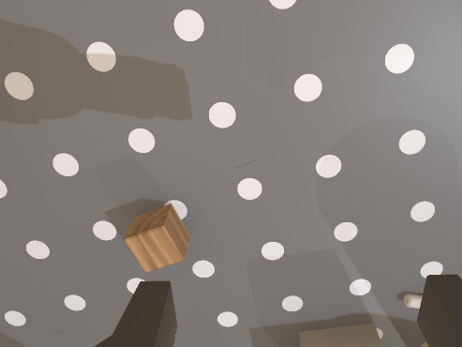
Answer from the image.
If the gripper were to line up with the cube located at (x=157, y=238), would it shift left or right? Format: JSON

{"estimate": "left"}

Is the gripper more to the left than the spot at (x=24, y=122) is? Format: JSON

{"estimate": false}

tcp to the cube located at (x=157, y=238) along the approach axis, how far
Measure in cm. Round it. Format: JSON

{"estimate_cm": 9}

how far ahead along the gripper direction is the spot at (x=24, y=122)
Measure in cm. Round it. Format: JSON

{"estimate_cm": 12}

